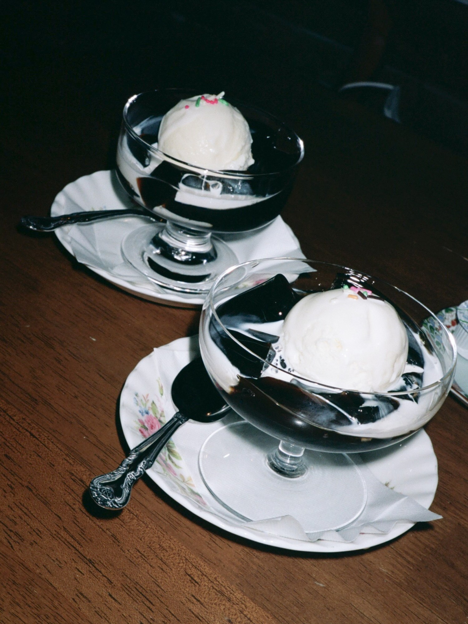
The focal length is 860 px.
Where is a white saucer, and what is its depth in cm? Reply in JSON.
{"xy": [189, 438], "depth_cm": 38.0}
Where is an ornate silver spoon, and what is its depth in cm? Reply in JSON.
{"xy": [145, 453], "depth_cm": 34.2}
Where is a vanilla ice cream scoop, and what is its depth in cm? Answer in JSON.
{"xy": [345, 340], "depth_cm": 35.4}
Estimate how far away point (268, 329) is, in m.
0.368
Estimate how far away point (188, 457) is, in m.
0.371
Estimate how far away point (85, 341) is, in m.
0.410
